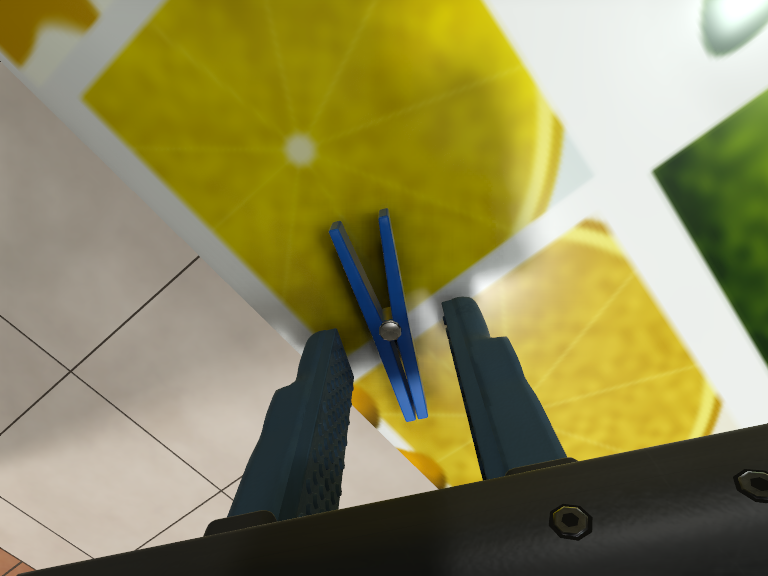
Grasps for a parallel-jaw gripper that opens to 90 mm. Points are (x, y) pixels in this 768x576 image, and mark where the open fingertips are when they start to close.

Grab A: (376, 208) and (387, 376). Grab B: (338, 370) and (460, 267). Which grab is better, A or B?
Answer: B

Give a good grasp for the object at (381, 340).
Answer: [[335, 327], [443, 309]]

